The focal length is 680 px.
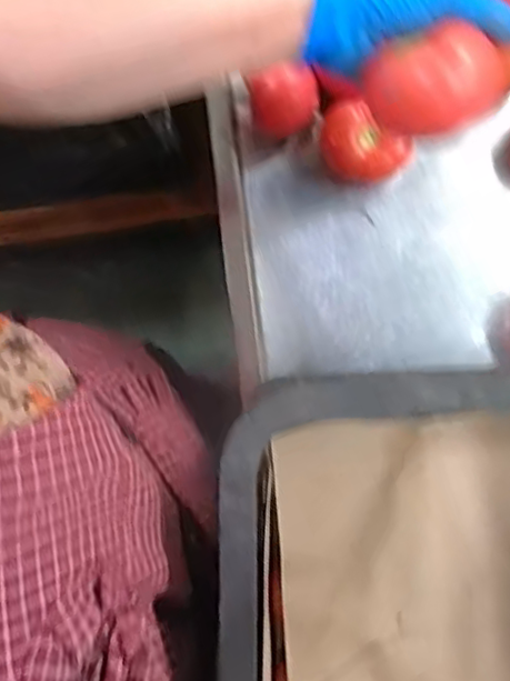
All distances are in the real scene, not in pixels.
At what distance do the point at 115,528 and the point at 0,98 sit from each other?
8.43 inches

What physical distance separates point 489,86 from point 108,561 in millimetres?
305

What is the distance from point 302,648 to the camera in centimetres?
52.6

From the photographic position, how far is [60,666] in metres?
0.263

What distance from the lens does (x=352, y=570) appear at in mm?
529

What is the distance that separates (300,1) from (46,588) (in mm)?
299

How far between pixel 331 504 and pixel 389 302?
0.586 ft

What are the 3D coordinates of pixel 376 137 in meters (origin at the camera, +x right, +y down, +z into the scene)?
(0.105, -0.176, 0.549)

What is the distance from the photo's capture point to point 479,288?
597mm

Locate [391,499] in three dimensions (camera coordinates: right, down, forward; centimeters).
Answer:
(10.2, 10.7, 52.5)

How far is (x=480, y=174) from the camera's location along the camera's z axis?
2.006ft

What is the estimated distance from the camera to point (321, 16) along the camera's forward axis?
0.354 meters

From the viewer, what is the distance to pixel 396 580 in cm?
52.7

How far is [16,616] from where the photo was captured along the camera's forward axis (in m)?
0.250

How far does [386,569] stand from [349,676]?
0.232ft

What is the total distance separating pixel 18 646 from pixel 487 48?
34.9cm

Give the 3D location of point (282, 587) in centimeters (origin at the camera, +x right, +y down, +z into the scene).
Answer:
(2.3, 16.3, 52.7)

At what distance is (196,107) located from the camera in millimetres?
645
